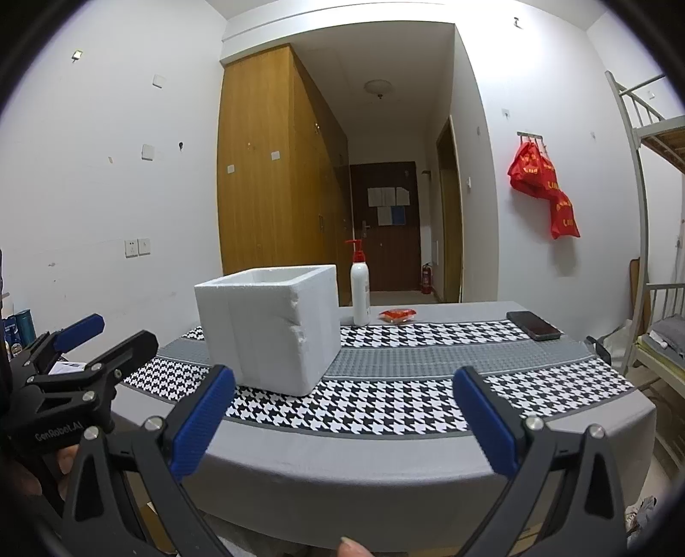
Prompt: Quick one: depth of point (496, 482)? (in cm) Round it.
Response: 17 cm

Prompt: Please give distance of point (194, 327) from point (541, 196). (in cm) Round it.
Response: 226 cm

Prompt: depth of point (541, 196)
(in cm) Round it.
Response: 113 cm

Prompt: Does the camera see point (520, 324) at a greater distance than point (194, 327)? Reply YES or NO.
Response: NO

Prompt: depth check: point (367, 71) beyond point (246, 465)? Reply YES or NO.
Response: YES

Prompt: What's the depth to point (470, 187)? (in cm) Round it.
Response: 172 cm

